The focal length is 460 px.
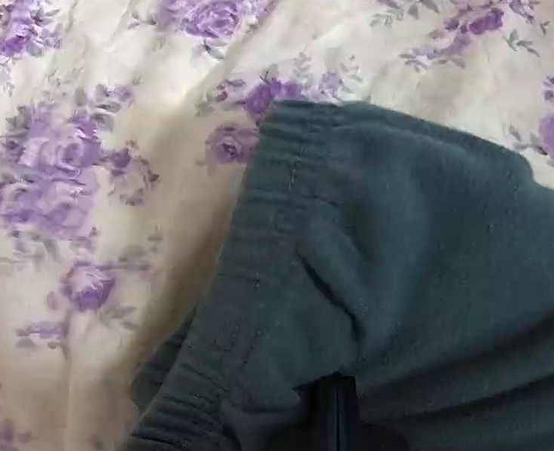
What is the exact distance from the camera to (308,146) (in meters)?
0.130

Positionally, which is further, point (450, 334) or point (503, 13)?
point (503, 13)

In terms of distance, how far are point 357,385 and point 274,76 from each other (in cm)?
10.4

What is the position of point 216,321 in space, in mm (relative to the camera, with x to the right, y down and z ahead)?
(-16, 25, 122)

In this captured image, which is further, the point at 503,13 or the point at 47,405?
the point at 503,13

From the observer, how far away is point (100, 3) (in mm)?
183

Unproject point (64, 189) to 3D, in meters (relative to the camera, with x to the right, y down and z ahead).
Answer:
(-0.075, -0.014, 0.151)

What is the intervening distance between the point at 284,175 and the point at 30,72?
132 mm

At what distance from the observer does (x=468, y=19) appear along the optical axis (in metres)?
0.152

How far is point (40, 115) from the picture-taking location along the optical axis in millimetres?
165

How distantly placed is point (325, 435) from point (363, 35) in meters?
0.133

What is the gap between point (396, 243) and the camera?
0.121 metres

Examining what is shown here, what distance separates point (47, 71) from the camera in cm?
17.3

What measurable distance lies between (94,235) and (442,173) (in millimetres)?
109

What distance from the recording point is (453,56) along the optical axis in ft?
0.486

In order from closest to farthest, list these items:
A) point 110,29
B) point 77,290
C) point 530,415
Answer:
point 530,415, point 77,290, point 110,29

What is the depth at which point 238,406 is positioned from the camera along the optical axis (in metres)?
0.115

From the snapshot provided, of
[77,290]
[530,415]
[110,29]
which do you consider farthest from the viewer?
[110,29]

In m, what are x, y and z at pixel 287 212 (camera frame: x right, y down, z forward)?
(0.003, -0.004, 0.127)

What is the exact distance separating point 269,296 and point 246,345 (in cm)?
1.5

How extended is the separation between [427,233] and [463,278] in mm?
16

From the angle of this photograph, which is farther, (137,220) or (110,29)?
(110,29)

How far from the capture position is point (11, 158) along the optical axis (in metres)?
0.160
